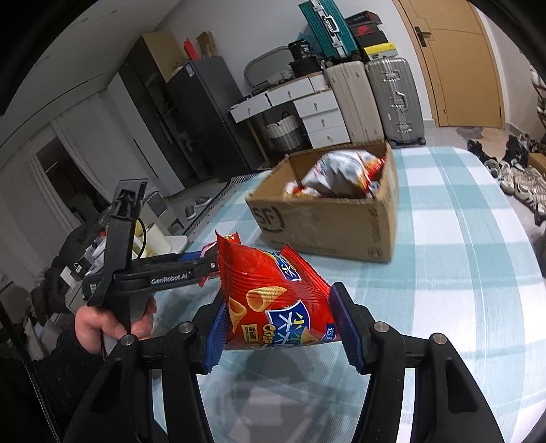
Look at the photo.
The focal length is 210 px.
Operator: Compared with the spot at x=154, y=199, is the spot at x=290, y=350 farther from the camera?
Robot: Nope
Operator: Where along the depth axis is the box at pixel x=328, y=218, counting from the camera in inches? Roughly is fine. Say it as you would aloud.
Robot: Ten inches
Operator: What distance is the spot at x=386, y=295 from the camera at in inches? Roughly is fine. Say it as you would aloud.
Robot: Nine inches
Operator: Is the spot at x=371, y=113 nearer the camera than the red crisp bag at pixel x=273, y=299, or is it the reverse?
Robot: The red crisp bag at pixel x=273, y=299
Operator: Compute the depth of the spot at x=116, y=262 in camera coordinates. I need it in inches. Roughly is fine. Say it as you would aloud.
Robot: Six inches
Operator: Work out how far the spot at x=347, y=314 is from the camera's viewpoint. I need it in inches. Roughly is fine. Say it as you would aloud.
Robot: Four inches
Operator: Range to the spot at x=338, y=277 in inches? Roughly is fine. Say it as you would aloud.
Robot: Eleven inches
